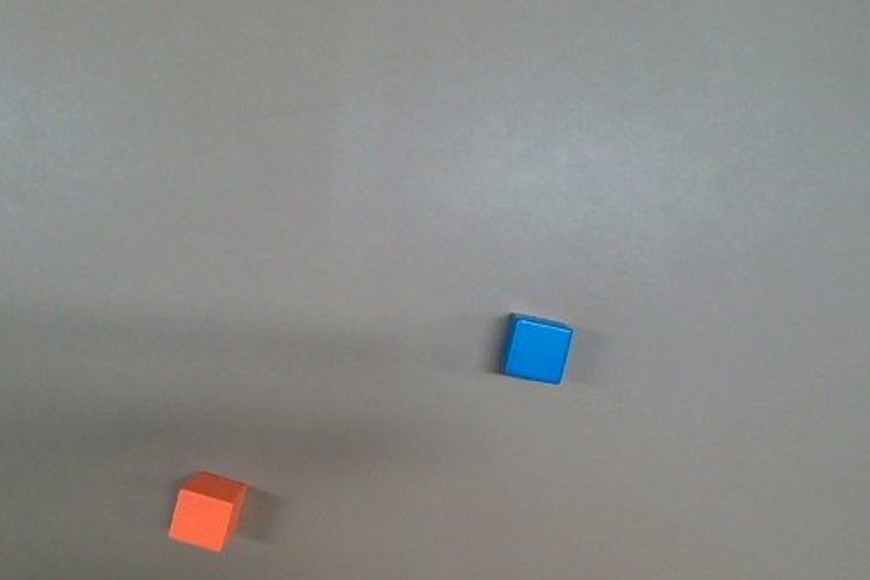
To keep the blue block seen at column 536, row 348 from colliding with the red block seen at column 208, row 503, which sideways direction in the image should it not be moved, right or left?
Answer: left
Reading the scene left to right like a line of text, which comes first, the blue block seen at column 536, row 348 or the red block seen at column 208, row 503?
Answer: the red block
